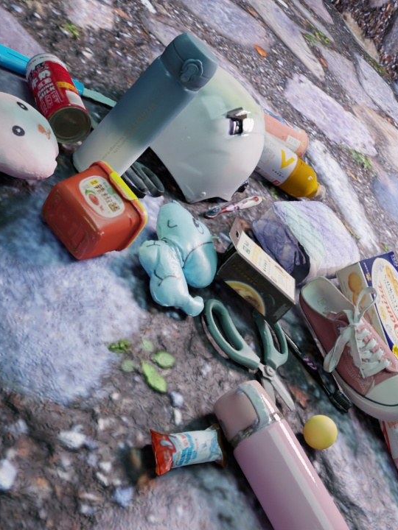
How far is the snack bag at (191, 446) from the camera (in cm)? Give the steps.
Opposite edges: (153, 453), (221, 443)
Actual size across the line of sight ~ 6.5 cm
Size in the image = sqrt((221 - 153)**2 + (453 - 443)**2) = 69 px
Focal length ~ 680 px
Distance = focal length * actual size / size in the image = 680 * 6.5 / 69 = 64.1 cm
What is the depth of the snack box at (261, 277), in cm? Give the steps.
Opposite edges: (229, 235), (296, 301)
Actual size across the line of sight ~ 12.7 cm
Size in the image = sqrt((296 - 229)**2 + (301 - 235)**2) = 94 px
Distance = focal length * actual size / size in the image = 680 * 12.7 / 94 = 91.9 cm
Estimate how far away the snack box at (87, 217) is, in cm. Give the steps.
Opposite edges: (65, 178), (122, 250)
Actual size across the line of sight ~ 10.1 cm
Size in the image = sqrt((122 - 65)**2 + (250 - 178)**2) = 92 px
Distance = focal length * actual size / size in the image = 680 * 10.1 / 92 = 74.7 cm
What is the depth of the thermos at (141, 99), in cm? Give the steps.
Opposite edges: (200, 39), (78, 171)
Actual size across the line of sight ~ 21.6 cm
Size in the image = sqrt((200 - 78)**2 + (171 - 39)**2) = 180 px
Distance = focal length * actual size / size in the image = 680 * 21.6 / 180 = 81.6 cm
